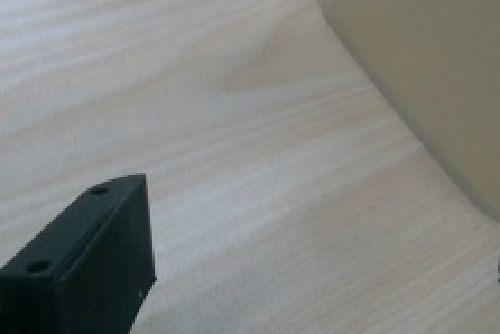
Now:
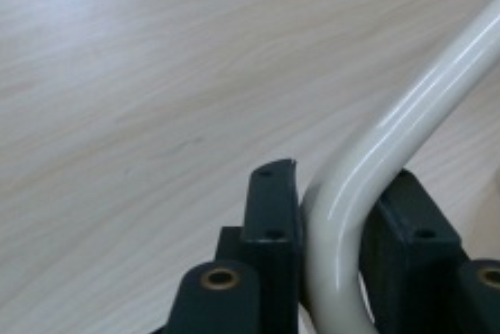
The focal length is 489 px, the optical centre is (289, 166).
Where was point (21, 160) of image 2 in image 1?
out of view
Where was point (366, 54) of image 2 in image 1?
out of view
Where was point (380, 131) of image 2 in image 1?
moved
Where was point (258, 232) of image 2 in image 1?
on the gripper
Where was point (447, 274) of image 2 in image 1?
on the gripper
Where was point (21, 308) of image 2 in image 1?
out of view
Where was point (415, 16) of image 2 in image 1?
out of view
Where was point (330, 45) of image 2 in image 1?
out of view
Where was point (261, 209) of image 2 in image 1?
on the gripper
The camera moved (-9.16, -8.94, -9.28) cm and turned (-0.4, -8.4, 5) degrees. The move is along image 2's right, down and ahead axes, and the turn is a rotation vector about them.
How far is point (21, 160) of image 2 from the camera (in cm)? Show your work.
Match in image 1: out of view, so can't triangulate
Depth ≈ 28.7 cm
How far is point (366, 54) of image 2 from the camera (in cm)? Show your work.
Match in image 1: out of view, so can't triangulate
Depth ≈ 34.9 cm
